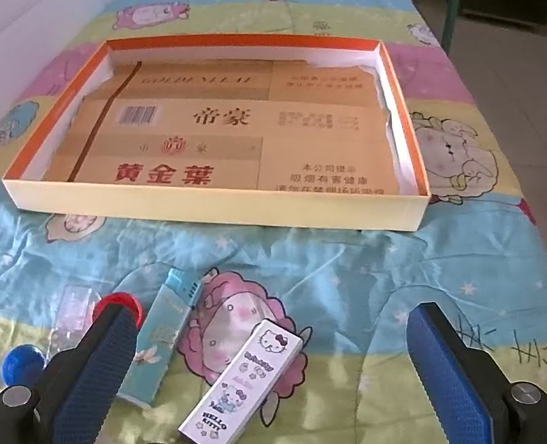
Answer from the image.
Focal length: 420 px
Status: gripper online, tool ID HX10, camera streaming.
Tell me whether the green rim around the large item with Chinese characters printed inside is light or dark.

The rim is orange, not green.

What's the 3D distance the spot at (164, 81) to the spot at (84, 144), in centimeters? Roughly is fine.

11

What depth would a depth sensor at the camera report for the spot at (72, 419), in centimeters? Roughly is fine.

7

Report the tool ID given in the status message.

Tool ID HX10

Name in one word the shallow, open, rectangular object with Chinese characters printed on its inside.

Tray

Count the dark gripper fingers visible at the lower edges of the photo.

Two gripper fingers

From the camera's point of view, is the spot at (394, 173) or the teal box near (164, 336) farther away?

spot at (394, 173)

